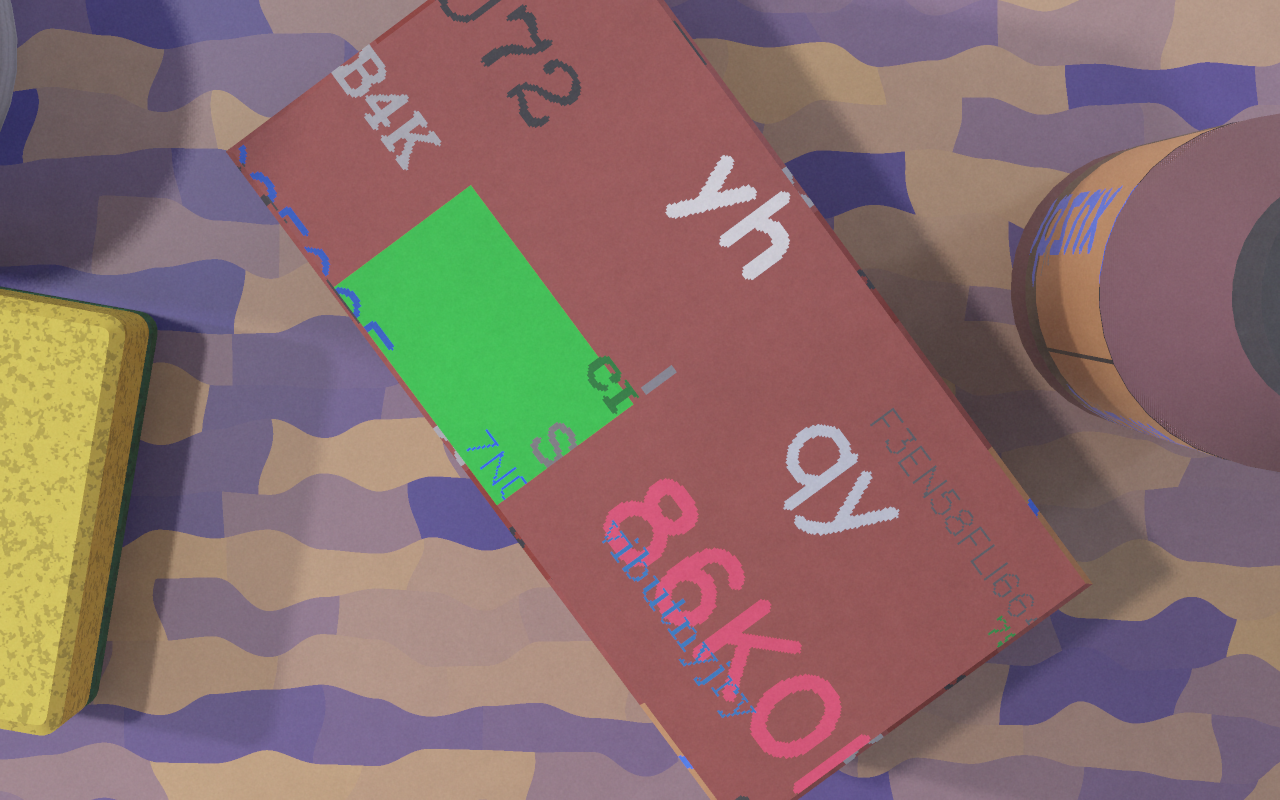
the surface at 715,392 vs the surface at 194,258 closest - The surface at 715,392.
sensor-to-surface at 1233,132 distance - 298 mm.
d(the surface at 1093,182, the surface at 734,572) - 85 mm.
distance camera to the surface at 953,695 - 392 mm.
camera-to-surface at 734,572 distance - 316 mm.
farther from camera (the surface at 1164,330 vs the surface at 1093,182) - The surface at 1093,182.
Distance (the surface at 715,392, the surface at 1164,330) - 60 mm.
